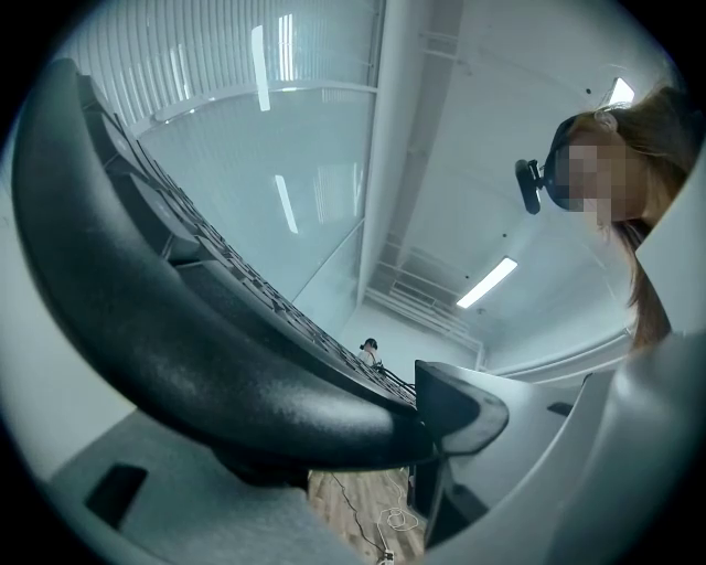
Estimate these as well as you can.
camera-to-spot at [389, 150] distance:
107 centimetres
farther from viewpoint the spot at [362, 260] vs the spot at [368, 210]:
the spot at [362, 260]
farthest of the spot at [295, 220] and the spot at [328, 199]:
the spot at [328, 199]
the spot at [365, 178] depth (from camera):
104 centimetres
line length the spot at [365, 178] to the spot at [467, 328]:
343 centimetres
